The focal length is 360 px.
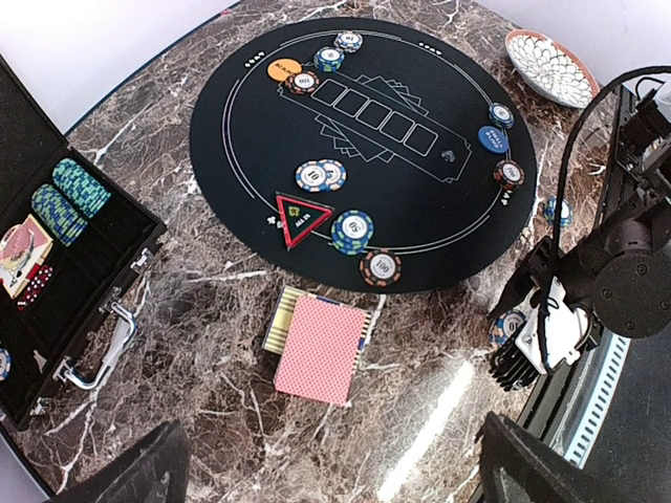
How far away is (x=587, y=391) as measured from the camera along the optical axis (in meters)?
0.336

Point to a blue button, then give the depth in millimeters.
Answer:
(493, 138), 449 millimeters

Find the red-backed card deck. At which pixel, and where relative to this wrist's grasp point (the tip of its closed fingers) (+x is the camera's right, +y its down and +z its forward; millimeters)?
(322, 347), offset (-6, 30, 220)

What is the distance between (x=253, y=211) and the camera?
392 millimetres

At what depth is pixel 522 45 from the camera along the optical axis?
0.536m

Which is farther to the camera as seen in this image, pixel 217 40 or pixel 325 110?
pixel 217 40

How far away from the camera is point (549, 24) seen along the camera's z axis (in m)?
0.599

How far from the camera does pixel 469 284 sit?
37.9 centimetres

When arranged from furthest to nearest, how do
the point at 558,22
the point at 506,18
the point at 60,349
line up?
the point at 506,18 → the point at 558,22 → the point at 60,349

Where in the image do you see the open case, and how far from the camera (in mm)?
[63, 272], 338 mm

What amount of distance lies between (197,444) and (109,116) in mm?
453

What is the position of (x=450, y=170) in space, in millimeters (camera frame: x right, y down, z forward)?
(157, -104, 429)

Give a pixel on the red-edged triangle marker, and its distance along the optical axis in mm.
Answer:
(302, 217), 389 mm

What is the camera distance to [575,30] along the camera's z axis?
22.28 inches

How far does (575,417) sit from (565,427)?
0.018 meters

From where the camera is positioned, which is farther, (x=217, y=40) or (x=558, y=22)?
(x=558, y=22)

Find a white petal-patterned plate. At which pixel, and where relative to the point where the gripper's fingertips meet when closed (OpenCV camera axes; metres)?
[550,69], offset (0.425, -0.402, 0.437)

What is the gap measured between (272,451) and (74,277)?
0.285 meters

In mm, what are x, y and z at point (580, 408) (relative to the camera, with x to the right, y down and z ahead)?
(305, 186, 328)

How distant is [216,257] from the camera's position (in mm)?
374

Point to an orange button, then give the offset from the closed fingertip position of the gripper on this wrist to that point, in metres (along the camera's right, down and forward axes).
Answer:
[284, 69], offset (-0.062, -0.318, 0.379)

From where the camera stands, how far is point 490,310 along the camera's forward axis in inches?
14.56

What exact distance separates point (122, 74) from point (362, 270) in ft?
1.601
